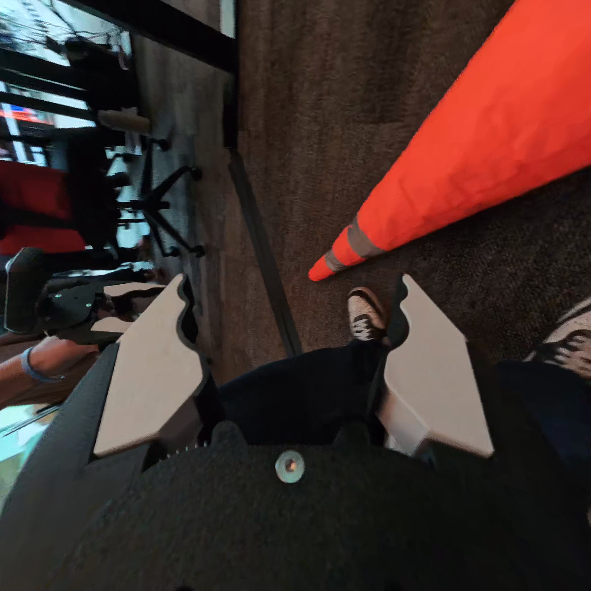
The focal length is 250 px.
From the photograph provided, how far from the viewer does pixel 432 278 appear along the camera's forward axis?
1.954ft

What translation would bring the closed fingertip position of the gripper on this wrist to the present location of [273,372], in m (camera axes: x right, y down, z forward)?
(-0.026, 0.110, 0.153)

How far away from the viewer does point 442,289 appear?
58.7 centimetres

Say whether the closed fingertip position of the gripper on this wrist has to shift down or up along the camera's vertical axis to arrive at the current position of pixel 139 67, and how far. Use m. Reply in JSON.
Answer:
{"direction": "up", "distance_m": 1.273}

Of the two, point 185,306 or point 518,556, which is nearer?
point 518,556

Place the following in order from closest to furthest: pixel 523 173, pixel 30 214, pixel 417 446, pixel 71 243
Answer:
pixel 417 446 → pixel 523 173 → pixel 30 214 → pixel 71 243

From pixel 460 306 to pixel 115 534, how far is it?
668mm

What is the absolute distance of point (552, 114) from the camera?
10.59 inches

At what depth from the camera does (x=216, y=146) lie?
1.069 metres

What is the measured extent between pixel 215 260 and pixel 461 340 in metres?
1.325

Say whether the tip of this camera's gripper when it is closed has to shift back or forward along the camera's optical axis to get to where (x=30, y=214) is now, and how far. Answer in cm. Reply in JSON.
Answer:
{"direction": "forward", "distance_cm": 70.3}

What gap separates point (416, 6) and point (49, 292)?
1.952m

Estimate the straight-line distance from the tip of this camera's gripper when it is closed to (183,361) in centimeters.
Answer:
9.0

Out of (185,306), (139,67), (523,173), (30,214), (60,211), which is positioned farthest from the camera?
(139,67)

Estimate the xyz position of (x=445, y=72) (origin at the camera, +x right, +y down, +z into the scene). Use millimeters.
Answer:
(298, -443, 493)

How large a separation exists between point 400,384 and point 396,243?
520 millimetres

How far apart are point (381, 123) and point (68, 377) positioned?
5.131 ft

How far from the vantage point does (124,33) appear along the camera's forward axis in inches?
54.77

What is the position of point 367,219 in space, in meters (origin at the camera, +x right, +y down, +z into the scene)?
(0.156, -0.165, 0.535)

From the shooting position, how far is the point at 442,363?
0.076 m

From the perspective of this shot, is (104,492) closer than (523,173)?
Yes

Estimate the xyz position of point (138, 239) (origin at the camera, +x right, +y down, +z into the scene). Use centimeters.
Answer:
(-132.1, -46.7, 208.4)

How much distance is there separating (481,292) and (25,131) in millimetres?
4329

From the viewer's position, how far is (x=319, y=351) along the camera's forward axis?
0.368 metres

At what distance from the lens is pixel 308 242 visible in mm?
837

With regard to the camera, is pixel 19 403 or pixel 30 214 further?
pixel 19 403

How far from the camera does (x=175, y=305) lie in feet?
0.333
